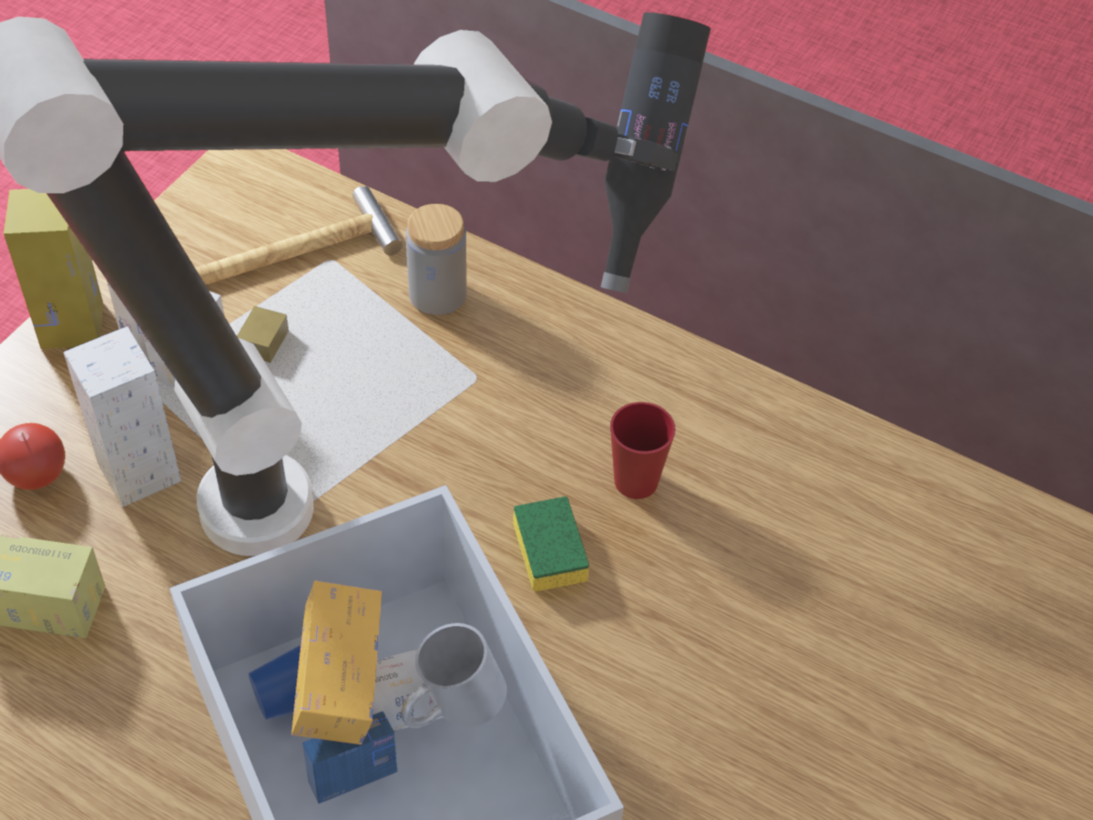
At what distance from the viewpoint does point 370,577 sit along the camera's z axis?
1.785 meters

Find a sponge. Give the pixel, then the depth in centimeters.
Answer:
(550, 544), 185.8 centimeters

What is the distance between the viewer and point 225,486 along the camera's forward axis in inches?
71.86

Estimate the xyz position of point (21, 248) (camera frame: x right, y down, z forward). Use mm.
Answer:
(-607, -187, 1917)

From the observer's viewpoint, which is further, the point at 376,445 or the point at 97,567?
the point at 376,445

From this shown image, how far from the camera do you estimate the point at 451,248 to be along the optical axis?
2.022 m

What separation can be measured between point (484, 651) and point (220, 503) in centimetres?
40.7

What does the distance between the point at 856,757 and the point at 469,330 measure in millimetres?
722

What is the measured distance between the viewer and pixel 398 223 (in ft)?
7.249

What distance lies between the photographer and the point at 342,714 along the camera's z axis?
1.562m

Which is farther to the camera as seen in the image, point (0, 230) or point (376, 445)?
point (0, 230)

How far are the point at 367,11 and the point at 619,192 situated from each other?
2.436 ft

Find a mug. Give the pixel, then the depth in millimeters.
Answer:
[453, 666], 1673 millimeters

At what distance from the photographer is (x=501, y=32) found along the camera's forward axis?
2264 millimetres

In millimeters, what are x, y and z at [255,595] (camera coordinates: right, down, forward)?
(-300, 191, 1711)

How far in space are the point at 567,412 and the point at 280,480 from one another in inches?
14.74

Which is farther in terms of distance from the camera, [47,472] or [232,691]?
[47,472]

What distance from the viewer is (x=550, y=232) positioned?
8.211ft

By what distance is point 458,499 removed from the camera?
1.933 meters
